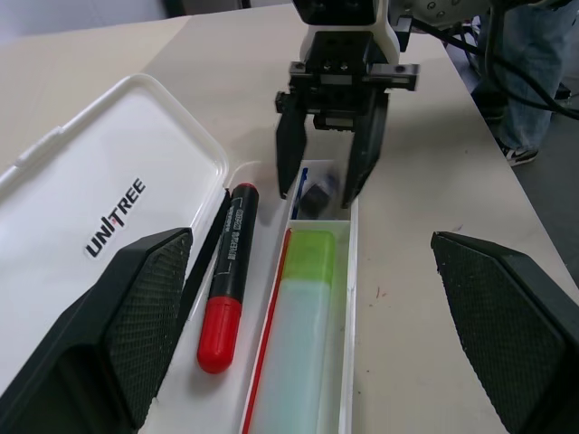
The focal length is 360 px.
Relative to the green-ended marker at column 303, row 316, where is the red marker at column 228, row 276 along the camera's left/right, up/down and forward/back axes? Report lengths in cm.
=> left by 3.7, up by 1.9 and forward by 0.5
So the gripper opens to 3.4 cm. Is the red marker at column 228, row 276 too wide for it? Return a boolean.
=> False
